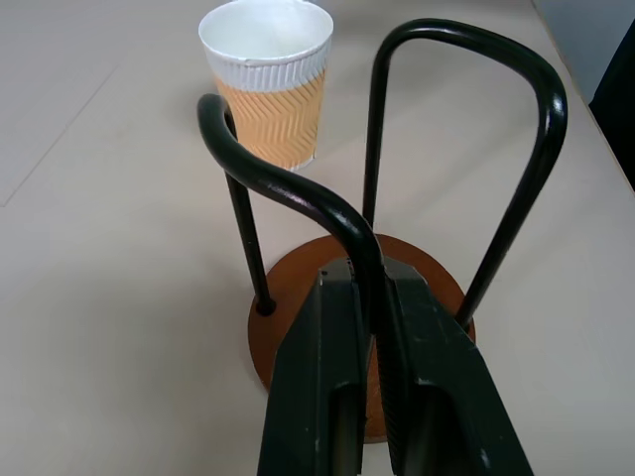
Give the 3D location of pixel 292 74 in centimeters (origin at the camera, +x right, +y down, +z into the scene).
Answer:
(-1.4, -8.5, 20.0)

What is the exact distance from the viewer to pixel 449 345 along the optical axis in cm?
6.5

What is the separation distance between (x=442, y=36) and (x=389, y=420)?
103 millimetres

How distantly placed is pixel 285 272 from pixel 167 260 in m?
0.068

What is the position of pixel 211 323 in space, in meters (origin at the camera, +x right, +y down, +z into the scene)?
(-0.053, 0.042, 0.194)

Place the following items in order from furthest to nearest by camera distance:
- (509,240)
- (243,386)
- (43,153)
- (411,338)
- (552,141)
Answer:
(43,153) > (243,386) > (509,240) > (552,141) > (411,338)

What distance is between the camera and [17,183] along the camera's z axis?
0.253 m

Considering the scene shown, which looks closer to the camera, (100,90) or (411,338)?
(411,338)

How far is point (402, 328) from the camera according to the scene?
6.7 centimetres

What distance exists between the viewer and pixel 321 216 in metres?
0.074

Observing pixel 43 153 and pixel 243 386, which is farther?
pixel 43 153

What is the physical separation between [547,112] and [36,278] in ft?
0.806

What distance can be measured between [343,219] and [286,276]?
0.132m

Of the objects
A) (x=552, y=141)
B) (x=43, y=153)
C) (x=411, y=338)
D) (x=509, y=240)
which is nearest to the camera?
(x=411, y=338)

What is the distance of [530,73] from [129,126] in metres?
0.276

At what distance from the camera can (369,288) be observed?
8.0 centimetres

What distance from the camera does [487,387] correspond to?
0.060 meters

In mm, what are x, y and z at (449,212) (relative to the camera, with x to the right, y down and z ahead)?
(80, -16, 238)

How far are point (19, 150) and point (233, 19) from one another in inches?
7.15

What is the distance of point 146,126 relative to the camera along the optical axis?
28.7cm

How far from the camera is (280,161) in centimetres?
24.8

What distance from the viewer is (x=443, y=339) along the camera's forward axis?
0.215 ft

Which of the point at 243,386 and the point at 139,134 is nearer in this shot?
the point at 243,386
